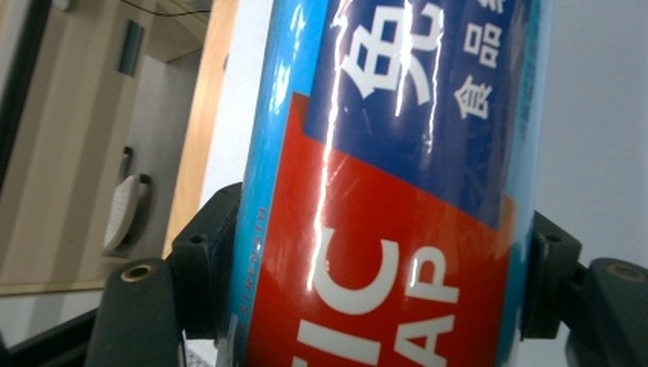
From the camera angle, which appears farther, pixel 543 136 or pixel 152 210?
pixel 152 210

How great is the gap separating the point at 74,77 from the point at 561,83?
4.346 ft

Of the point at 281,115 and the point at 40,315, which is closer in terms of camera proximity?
the point at 281,115

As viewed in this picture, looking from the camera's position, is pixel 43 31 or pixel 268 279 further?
pixel 43 31

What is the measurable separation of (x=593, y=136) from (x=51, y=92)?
133.9cm

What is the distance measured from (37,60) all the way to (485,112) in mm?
1344

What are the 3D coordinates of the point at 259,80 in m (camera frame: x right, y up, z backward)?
(-0.068, 0.108, -0.347)

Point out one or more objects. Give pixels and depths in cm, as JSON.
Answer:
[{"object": "blue tube", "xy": [382, 190], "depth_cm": 5.8}]

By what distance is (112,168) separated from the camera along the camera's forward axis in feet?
3.900

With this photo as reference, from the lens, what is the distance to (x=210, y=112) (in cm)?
42.6

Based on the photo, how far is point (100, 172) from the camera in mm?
1157

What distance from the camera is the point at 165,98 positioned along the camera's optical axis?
165.9 centimetres

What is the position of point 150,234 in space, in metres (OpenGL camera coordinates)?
(-0.802, -0.236, -1.525)

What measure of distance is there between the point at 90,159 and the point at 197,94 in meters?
0.924

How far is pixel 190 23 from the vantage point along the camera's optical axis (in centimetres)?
135.7

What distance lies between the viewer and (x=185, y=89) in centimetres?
155.7

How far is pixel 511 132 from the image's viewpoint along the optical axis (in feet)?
0.205

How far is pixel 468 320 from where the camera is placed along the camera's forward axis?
0.060 metres
